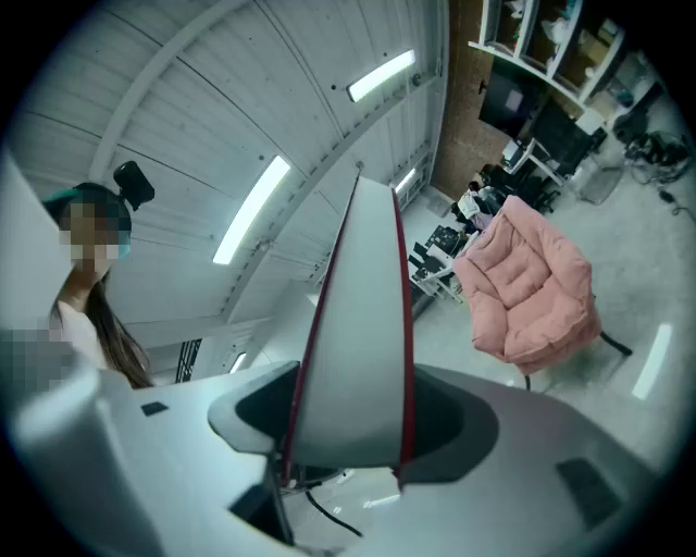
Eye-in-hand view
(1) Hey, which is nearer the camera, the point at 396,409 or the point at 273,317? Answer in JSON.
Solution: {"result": "point at 396,409"}
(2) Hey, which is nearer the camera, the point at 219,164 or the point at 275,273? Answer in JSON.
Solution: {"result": "point at 219,164"}
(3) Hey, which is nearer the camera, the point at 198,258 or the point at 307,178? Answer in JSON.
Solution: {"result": "point at 198,258"}
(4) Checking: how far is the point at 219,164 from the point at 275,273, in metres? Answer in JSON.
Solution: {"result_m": 2.05}
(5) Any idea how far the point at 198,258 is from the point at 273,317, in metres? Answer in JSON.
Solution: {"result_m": 2.23}
